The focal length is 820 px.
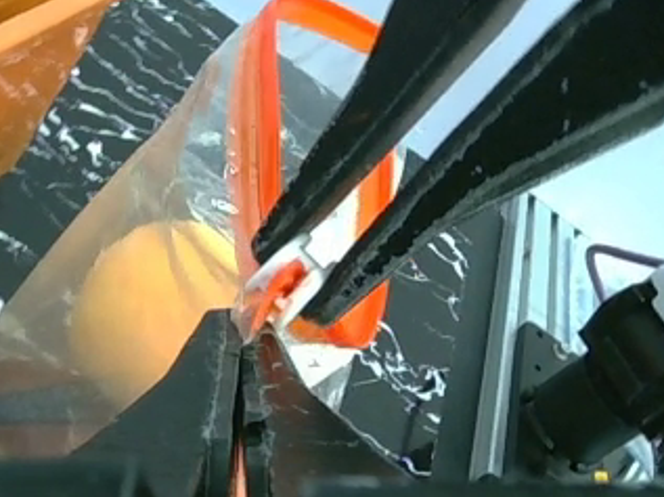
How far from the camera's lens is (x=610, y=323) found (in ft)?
1.738

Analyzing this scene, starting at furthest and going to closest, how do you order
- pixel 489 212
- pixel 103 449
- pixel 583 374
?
pixel 489 212
pixel 583 374
pixel 103 449

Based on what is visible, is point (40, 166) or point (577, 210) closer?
point (40, 166)

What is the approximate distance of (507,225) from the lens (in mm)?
797

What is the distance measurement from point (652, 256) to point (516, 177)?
0.796 meters

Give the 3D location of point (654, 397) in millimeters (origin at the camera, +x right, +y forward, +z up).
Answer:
(192, 509, -89)

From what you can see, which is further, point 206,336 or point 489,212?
point 489,212

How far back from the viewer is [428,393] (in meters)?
0.558

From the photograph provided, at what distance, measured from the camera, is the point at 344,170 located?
0.127 m

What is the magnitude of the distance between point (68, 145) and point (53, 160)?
2.0cm

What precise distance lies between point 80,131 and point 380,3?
13.78 inches

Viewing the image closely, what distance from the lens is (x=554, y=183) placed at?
2.776 ft

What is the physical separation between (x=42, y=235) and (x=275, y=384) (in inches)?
14.71

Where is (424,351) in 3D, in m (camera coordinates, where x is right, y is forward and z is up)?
(0.064, 0.584, -0.072)

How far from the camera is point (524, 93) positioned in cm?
10.9

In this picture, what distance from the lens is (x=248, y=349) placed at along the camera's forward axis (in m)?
0.131

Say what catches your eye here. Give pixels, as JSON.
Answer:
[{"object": "zipper", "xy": [260, 124]}]

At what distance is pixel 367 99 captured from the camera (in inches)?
4.75
